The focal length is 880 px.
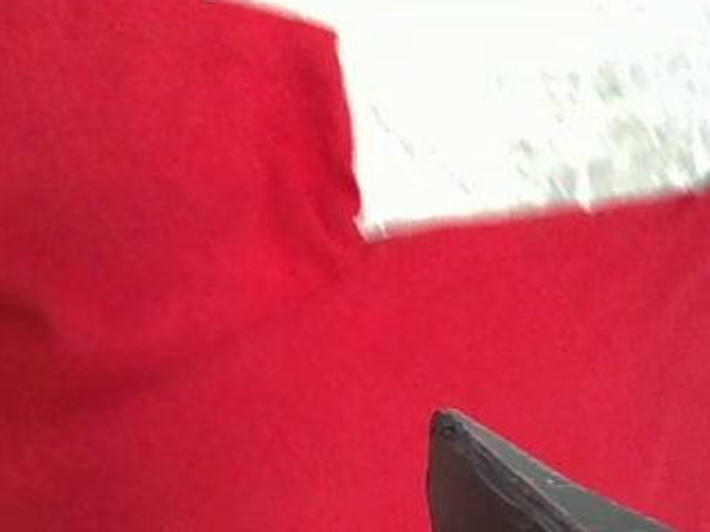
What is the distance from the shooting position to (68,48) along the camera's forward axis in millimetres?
289

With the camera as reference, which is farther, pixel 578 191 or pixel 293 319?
pixel 578 191

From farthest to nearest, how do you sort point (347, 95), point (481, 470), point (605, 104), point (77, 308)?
point (605, 104) → point (347, 95) → point (77, 308) → point (481, 470)

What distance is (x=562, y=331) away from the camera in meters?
0.460

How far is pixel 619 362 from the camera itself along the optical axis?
48.9cm

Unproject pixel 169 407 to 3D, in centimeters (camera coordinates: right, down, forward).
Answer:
(-6.5, 4.9, 30.0)

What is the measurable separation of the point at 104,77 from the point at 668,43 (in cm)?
37.8

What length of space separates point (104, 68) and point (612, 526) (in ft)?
0.818

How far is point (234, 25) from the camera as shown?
0.337 m

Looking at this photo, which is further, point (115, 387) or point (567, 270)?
point (567, 270)

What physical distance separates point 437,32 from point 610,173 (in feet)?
0.475

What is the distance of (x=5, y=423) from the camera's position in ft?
0.853

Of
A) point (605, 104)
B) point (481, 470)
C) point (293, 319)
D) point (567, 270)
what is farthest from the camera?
point (605, 104)

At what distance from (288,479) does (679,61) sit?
0.374 metres

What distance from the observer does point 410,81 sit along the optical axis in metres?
0.404

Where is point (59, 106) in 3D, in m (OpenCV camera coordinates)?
(-0.098, -0.053, 0.285)

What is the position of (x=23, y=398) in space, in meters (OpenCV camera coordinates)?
(-0.104, 0.042, 0.264)

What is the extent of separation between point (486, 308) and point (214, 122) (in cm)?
16.5

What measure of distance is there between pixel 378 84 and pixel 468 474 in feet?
0.936

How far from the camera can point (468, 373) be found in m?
0.410

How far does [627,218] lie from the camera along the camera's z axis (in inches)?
20.13

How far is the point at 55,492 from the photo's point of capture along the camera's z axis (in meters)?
0.270

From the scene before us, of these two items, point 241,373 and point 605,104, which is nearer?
point 241,373
